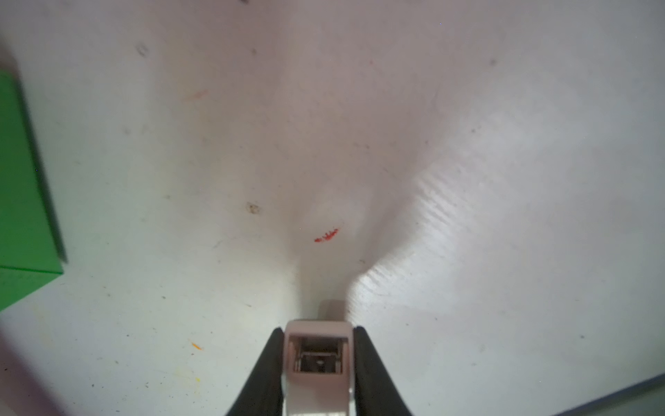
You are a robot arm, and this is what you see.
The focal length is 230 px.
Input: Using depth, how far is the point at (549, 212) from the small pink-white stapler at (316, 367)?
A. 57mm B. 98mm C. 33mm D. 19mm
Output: B
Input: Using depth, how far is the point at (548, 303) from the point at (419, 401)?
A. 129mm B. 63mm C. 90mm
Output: C
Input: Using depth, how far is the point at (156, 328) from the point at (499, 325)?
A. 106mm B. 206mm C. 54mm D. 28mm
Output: B
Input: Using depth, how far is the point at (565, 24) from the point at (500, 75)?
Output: 18mm
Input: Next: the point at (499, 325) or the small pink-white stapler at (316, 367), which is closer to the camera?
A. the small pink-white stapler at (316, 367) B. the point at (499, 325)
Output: A
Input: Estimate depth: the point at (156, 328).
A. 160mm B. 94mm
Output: A
